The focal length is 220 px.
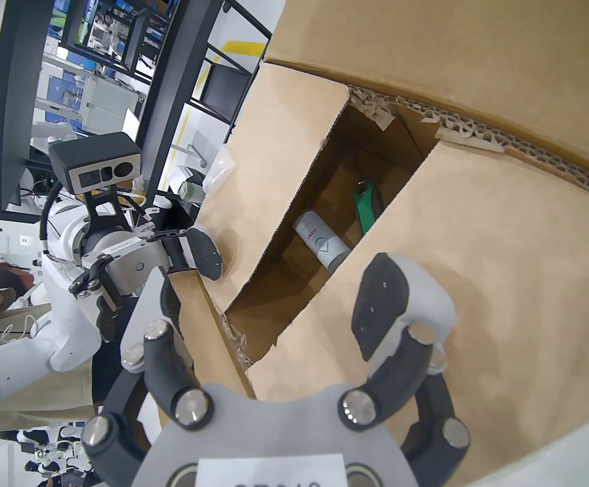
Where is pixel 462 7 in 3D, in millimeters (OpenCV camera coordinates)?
(82, -114, 94)

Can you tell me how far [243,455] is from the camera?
0.054 meters

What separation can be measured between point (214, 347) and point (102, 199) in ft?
0.629

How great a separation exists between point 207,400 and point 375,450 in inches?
1.80

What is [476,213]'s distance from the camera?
0.102m

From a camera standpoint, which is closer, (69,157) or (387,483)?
(387,483)

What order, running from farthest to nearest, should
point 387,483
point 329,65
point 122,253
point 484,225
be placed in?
point 122,253 > point 329,65 > point 484,225 > point 387,483

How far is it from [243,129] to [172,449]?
236mm

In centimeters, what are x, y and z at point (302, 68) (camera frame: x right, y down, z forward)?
(0.7, -14.0, 17.3)

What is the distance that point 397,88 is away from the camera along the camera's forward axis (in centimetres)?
12.0

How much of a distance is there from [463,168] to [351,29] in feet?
0.392

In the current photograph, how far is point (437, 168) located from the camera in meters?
0.112

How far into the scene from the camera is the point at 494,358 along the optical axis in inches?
3.73

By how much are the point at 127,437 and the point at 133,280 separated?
0.193m

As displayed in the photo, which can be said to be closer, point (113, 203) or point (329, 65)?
point (329, 65)

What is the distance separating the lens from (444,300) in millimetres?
76

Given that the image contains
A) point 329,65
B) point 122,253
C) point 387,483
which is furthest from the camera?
point 122,253

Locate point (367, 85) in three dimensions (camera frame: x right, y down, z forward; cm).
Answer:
(4.6, -9.9, 13.6)

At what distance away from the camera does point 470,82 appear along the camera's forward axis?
3.74 inches

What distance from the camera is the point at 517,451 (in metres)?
0.084

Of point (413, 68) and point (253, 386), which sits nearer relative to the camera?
point (413, 68)

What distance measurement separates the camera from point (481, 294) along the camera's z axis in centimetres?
10.0

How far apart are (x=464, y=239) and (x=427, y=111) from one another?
0.225 feet
